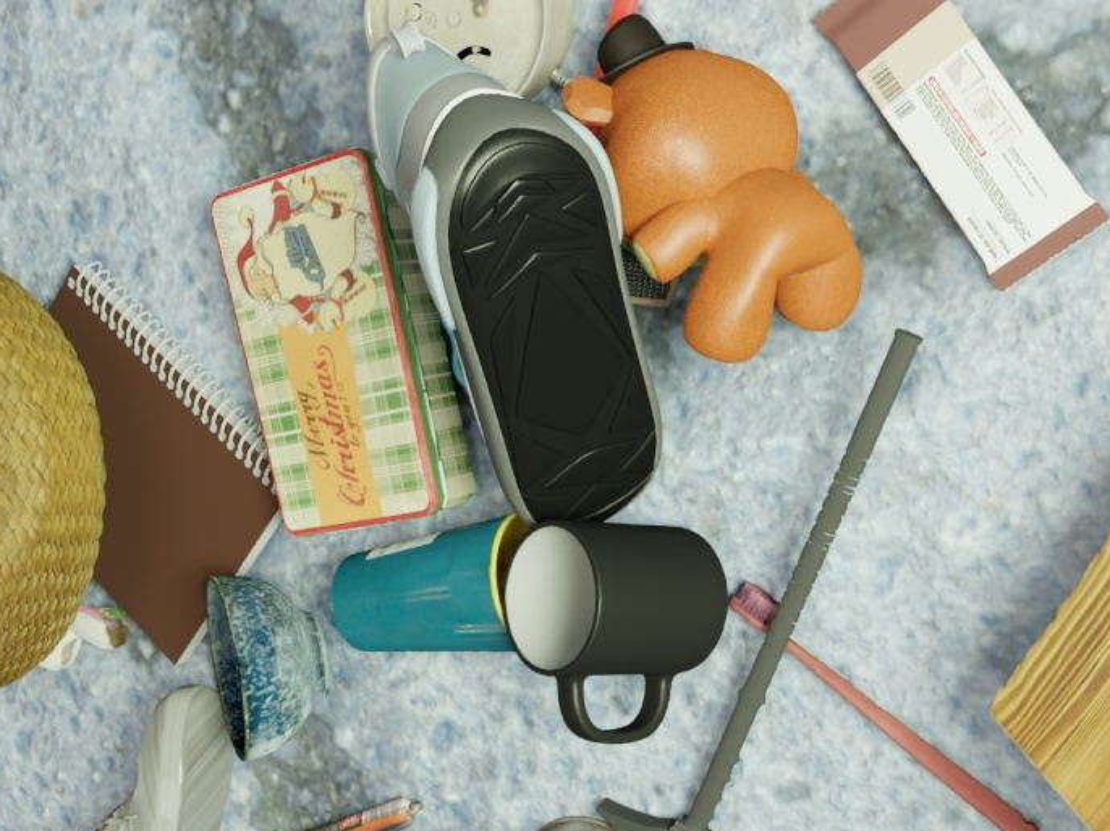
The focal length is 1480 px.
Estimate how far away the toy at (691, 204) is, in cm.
69.9
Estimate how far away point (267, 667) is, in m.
0.87
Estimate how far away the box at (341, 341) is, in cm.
84.1
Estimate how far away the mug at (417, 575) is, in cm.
83.5
